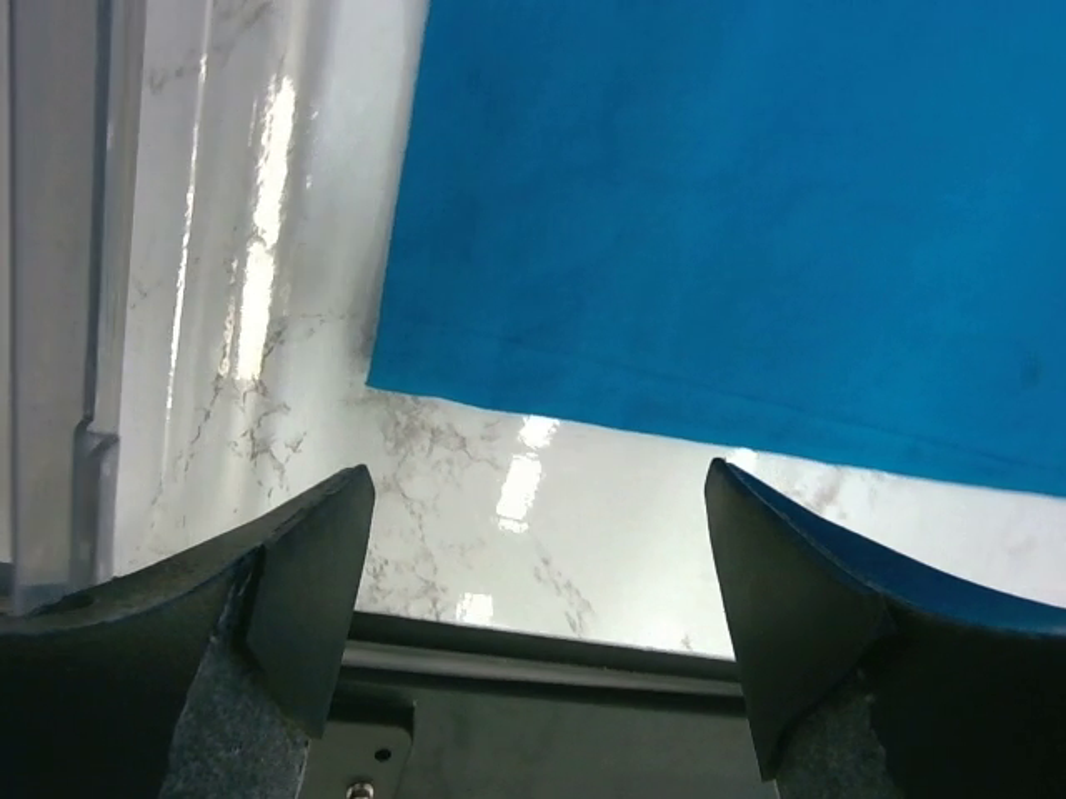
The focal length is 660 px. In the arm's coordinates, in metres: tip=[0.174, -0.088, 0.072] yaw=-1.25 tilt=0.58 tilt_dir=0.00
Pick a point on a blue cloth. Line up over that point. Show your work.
Blue cloth: at (753, 223)
Spot straight below the gripper: (495, 395)
Error right in the image ≈ 0.083 m
Error up in the image ≈ 0.053 m
Image right, in the arm's axes = (cos(yaw), sin(yaw)) = (cos(-1.25), sin(-1.25)) = (0.315, -0.949)
Image up, in the arm's axes = (-sin(yaw), cos(yaw)) = (0.949, 0.315)
Move = error right * image right + error up * image up = 0.083 * (0.315, -0.949) + 0.053 * (0.949, 0.315) = (0.076, -0.062) m
New position = tip + move = (0.174, -0.088) + (0.076, -0.062) = (0.250, -0.150) m
Length of the move = sqrt(0.076^2 + (-0.062)^2) = 0.098 m
Lined up before moving (within 0.02 m)? 0.098 >= 0.02, so no
